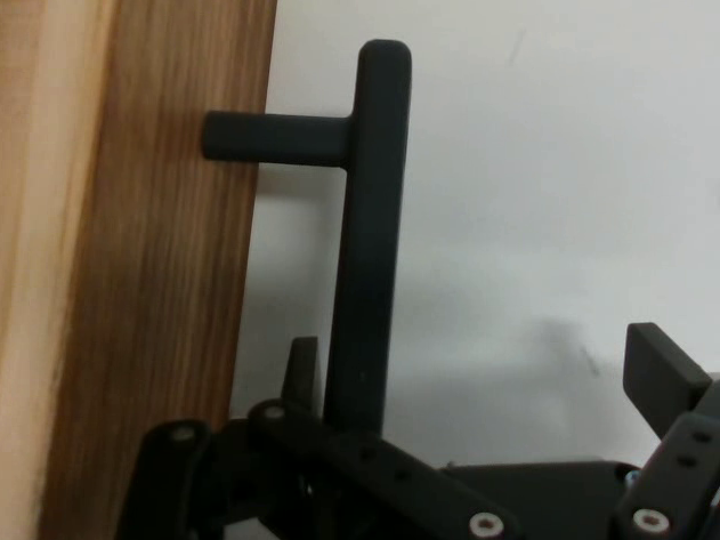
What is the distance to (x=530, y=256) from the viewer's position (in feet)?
0.75

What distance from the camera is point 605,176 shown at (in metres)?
0.23

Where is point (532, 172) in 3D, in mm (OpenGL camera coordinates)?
(57, 32, -231)

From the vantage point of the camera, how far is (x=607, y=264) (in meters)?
0.23

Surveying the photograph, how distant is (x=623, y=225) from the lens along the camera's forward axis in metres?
0.23

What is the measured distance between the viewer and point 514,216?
23.0 centimetres

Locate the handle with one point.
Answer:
(367, 246)

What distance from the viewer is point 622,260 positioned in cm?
22.5

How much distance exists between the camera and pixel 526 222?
0.23 meters

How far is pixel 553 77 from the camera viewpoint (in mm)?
234
